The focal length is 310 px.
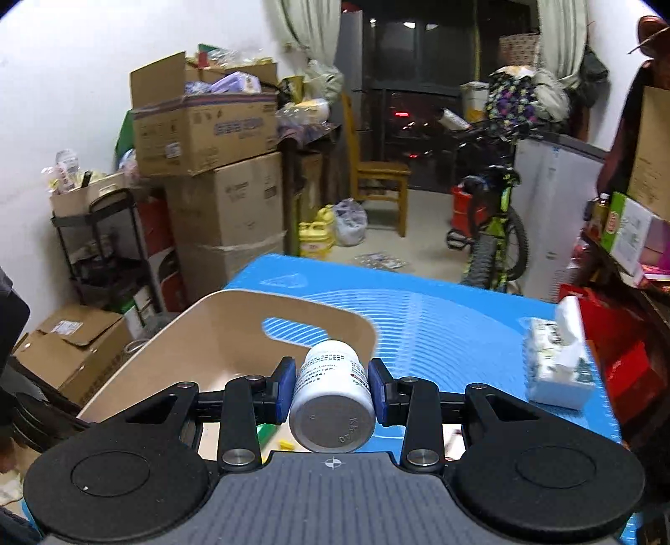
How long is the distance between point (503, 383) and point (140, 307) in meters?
1.133

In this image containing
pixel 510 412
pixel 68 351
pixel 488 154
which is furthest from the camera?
pixel 488 154

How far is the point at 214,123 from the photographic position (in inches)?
30.19

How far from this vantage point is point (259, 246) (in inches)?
44.87

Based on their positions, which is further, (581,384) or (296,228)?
(296,228)

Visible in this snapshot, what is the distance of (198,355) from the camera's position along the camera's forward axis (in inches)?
13.15

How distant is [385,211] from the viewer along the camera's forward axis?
242.4 centimetres

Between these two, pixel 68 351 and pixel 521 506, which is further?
pixel 68 351

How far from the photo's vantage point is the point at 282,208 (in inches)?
49.71

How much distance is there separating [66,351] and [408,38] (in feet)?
11.064

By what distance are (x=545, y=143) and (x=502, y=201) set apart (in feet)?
2.089

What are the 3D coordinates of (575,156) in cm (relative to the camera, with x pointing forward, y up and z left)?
(94.9, 59.4, -103.8)

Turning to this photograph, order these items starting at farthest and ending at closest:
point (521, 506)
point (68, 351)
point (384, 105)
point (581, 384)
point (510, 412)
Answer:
point (384, 105), point (68, 351), point (581, 384), point (510, 412), point (521, 506)

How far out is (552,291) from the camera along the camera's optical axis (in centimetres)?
126.4

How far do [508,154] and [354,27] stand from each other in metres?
1.495

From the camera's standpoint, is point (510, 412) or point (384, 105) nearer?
point (510, 412)

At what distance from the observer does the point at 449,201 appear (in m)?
2.716

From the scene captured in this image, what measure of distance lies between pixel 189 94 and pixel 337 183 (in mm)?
1391

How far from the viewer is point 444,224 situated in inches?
87.51

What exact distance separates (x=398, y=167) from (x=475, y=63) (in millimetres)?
1646

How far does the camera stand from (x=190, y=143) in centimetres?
71.3

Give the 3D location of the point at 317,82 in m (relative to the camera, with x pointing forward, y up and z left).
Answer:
(1.496, 1.210, 0.090)

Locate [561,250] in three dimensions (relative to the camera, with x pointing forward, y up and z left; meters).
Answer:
(1.170, 0.208, -1.061)
